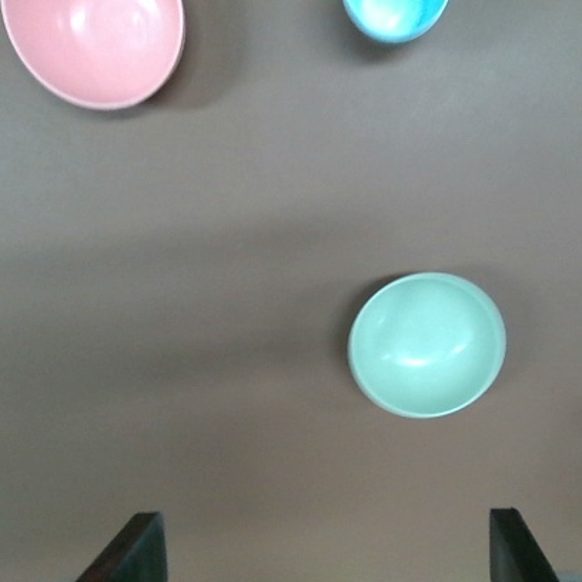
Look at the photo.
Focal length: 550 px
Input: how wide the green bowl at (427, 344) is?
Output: about 144 mm
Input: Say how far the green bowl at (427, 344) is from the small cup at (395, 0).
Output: about 301 mm
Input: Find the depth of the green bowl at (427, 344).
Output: about 538 mm
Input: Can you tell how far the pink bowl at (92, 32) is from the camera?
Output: about 449 mm
